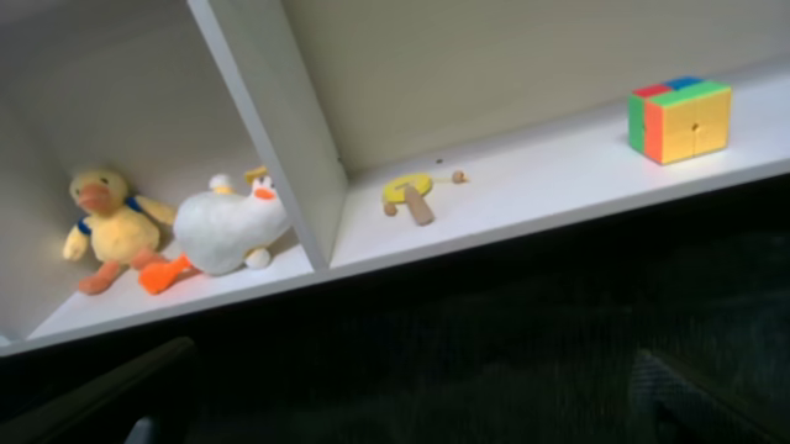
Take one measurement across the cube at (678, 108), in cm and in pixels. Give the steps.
Real size: about 6.6 cm
Opposite edges: (671, 81), (691, 157)
Apparent size = sqrt((691 - 671)^2 + (157 - 81)^2) = 79 px
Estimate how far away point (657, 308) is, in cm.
31.9
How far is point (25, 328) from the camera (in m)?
0.387
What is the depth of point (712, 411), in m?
0.068
